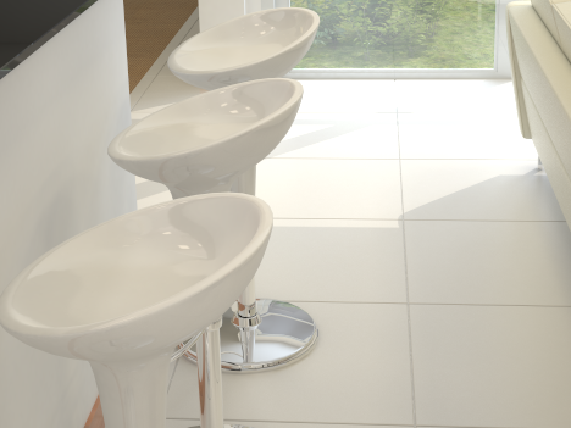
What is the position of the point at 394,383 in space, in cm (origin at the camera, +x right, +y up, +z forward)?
(31, -48, 317)

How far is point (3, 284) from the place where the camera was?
218cm

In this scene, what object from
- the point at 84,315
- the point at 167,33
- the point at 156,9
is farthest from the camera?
the point at 156,9

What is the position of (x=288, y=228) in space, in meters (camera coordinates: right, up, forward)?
(0.01, -0.05, 4.20)

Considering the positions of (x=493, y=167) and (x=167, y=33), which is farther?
(x=167, y=33)

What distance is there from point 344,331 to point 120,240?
5.42 ft

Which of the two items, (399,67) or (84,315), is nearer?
(84,315)

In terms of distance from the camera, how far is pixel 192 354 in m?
3.30

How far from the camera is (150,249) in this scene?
6.19 ft

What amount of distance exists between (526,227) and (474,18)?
214 cm

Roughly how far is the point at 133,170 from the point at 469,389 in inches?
52.1

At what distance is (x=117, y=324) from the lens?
1515 millimetres

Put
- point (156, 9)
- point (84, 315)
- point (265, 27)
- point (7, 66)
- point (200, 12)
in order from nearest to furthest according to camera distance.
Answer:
point (84, 315) → point (7, 66) → point (265, 27) → point (200, 12) → point (156, 9)

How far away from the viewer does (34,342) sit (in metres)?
1.58

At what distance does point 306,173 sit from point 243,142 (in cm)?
254

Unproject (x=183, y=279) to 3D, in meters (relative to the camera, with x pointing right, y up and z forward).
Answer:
(-0.17, -0.11, 1.78)

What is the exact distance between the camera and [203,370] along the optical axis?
8.59 ft

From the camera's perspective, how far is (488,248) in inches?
157

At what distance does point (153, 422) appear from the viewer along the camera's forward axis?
1.80 m

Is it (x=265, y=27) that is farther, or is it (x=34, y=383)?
(x=265, y=27)

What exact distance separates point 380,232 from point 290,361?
101 cm

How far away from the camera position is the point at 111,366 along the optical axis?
5.62 ft

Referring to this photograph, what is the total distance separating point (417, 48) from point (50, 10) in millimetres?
4030
